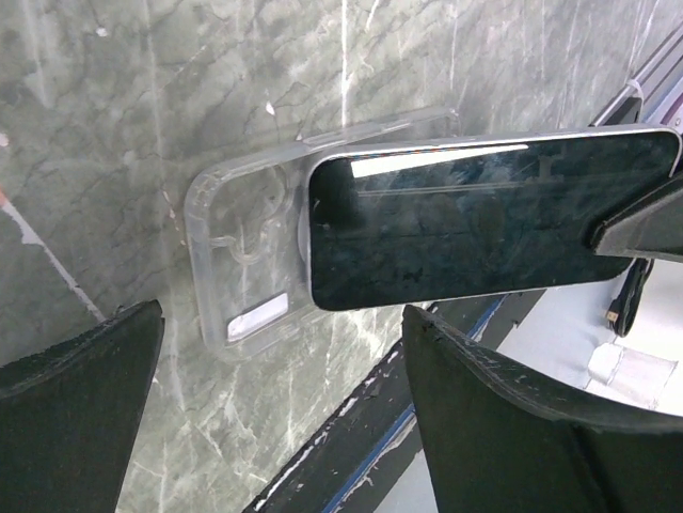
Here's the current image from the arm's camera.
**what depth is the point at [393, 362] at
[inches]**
Looks like 11.0 in.

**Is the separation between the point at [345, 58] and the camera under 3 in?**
No.

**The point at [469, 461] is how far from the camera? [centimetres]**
Estimated at 9.3 cm.

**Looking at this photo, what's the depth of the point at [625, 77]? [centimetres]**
Roughly 42.7 cm.

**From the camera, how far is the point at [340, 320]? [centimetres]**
22.7 cm or so.

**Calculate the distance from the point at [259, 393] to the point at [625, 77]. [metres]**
I'd say 0.424 m.

